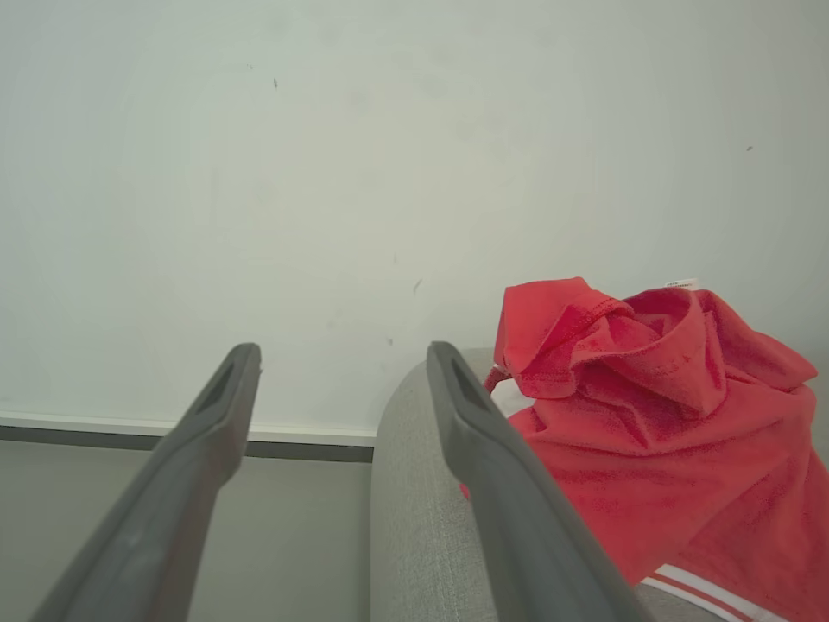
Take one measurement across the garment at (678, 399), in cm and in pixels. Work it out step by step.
Physical size ≈ 16.6 cm
Opposite edges: (661, 588), (688, 291)
Size in the image = sqrt((688 - 661)^2 + (588 - 291)^2) = 298 px
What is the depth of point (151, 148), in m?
0.505
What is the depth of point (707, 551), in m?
0.221
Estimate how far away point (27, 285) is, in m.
0.608
